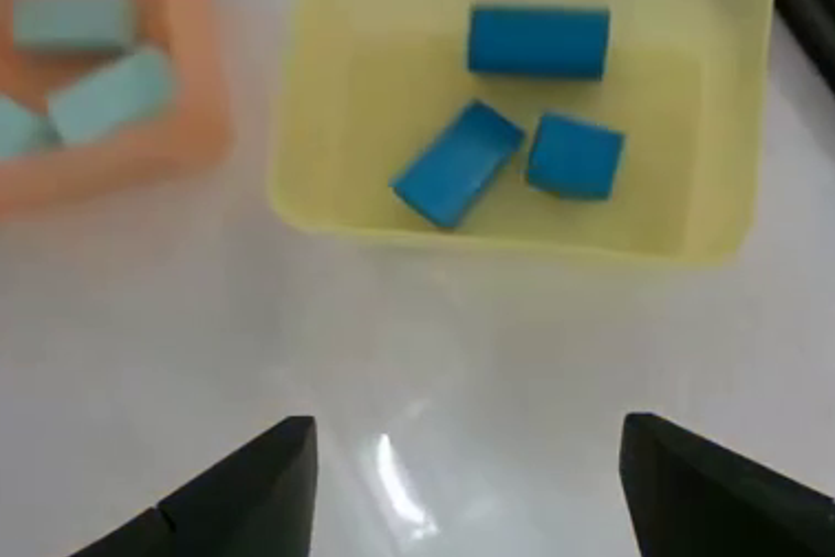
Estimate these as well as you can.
in this photo, which way does the light teal block @ <67, 18> have to slide to end up at the dark blue block @ <439, 183>: right or left?
right
For the yellow bin @ <382, 84>, the stationary target, which direction must the light teal block @ <67, 18> be moved horizontally in the image?
right
Is the dark blue block @ <439, 183> narrow enough to fit between gripper fingers that open to 2 inches?
yes
Image-space vertical direction of the yellow bin @ <382, 84> relative to the dark blue block @ <439, 183>: up or down?
up
The dark blue block @ <439, 183> doesn't move. Which direction in the frame, up or down, does the light teal block @ <67, 18> have to travel to reach it?
down
